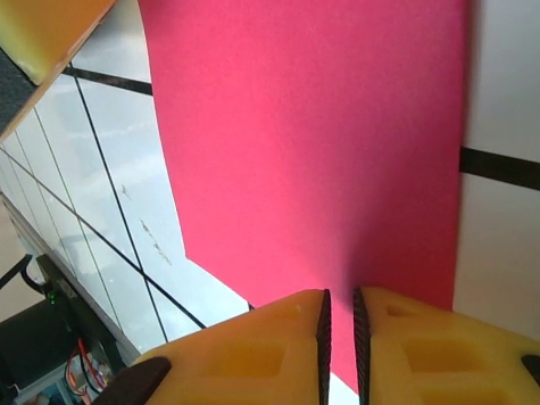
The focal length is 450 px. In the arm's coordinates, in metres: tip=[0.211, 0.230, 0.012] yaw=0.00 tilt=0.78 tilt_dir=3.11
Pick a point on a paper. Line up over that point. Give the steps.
Paper: pixel (313, 72)
Where the gripper would land: (352, 304)
Gap right in the picture ≈ -0.008 m
Gap up in the picture ≈ 0.049 m
Picture right, in the arm's axes = (cos(yaw), sin(yaw)) = (cos(0.00), sin(0.00)) = (1.000, 0.000)
Picture up, in the arm's axes = (-sin(yaw), cos(yaw)) = (0.000, 1.000)
Move = gap right · picture right + gap up · picture up = -0.008 · (1.000, 0.000) + 0.049 · (0.000, 1.000) = (-0.008, 0.049) m
Target = tip + move = (0.211, 0.230) + (-0.008, 0.049) = (0.203, 0.279) m
Distance to move = √((-0.008)² + 0.049²) = 0.050 m
Lined up to begin with (within 0.02 m)? 0.050 ≥ 0.02, so no
